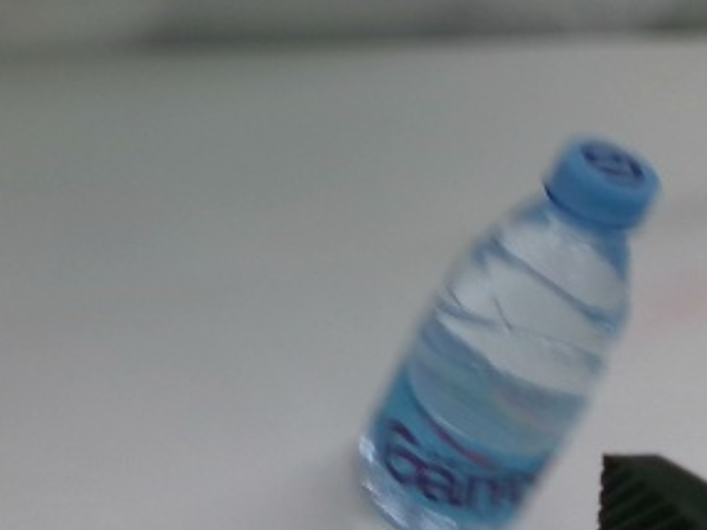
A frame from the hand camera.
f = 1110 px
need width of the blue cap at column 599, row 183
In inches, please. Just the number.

1.0

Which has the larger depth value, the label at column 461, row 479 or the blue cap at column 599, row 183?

label

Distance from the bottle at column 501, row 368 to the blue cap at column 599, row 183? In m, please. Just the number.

0.064

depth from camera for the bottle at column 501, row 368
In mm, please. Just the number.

332

